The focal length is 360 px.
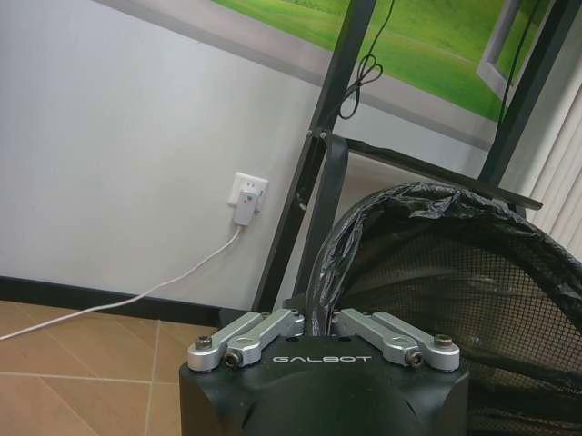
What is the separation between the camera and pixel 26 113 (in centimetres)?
72.9

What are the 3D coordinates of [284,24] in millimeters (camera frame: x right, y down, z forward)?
(-19, -448, 808)

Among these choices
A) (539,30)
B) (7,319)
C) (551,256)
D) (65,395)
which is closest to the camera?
(551,256)

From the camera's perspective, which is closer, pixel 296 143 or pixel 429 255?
pixel 429 255

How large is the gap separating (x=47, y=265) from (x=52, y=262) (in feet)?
0.04

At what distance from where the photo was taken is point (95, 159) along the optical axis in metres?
0.79

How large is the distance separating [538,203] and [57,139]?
105.0 cm

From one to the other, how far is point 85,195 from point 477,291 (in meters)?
0.82

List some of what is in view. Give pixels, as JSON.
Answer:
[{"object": "black bag", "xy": [400, 213]}, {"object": "white cable", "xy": [237, 231]}]

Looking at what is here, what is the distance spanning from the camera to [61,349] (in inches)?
29.01

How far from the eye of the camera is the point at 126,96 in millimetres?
768

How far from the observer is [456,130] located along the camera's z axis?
39.78 inches

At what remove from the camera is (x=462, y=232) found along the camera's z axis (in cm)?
26.8

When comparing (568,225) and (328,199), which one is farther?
(568,225)

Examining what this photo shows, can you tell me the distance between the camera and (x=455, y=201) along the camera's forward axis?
25.3cm

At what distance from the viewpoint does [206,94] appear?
0.81 meters

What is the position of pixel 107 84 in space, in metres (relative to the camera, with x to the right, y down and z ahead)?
(-0.391, -0.291, 0.752)

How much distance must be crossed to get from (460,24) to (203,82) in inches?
26.56
